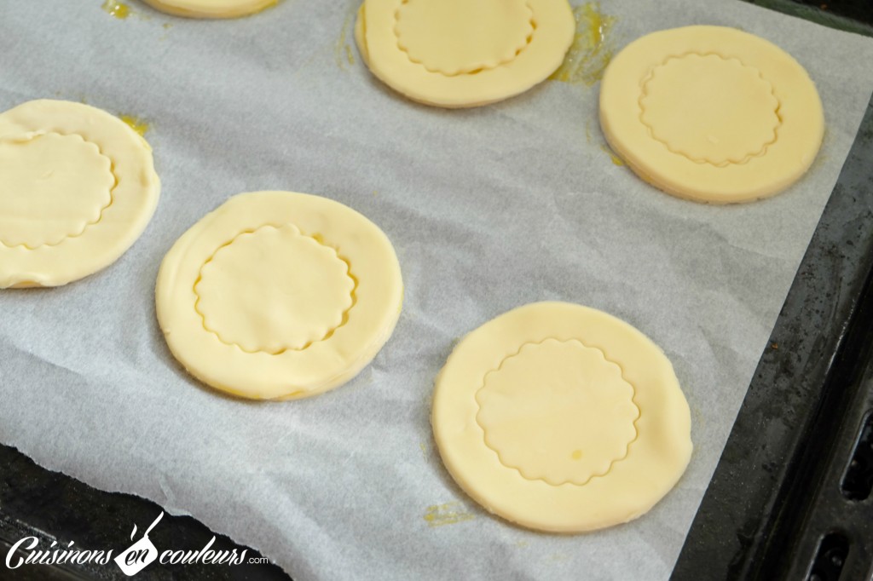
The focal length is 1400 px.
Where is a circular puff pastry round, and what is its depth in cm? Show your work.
Position in the image: (560, 419)
Opposite edges: (435, 389), (690, 450)
Size in pixels = sqrt((690 - 435)^2 + (450 - 389)^2) = 262 px
Physical size ≈ 8.5 cm
Depth = focal length * physical size / size in pixels = 1400 * 8.5 / 262 = 45.4 cm
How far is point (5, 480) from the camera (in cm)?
45.3
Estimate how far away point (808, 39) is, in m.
0.534
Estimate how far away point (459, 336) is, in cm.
47.8
